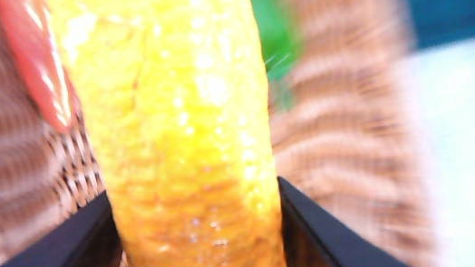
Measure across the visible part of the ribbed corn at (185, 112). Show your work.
Physical size ≈ 4.2 cm
Edges: (89, 143), (268, 87)
Size in pixels = √((268 - 89)² + (143 - 87)²) = 188 px
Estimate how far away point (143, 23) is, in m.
0.079
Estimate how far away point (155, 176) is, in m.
0.082
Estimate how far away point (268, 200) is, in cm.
9.0
